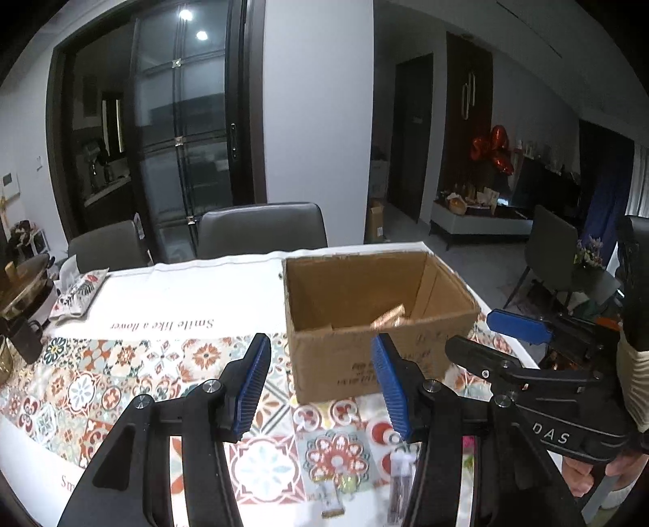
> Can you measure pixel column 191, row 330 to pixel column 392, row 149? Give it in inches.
140 inches.
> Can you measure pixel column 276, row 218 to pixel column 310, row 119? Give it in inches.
31 inches.
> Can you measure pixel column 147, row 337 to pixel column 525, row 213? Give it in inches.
147 inches.
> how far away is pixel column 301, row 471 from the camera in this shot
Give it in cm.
24 centimeters.
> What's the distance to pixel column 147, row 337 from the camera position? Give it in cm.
40 centimeters.
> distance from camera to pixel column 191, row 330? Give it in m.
0.43 meters.
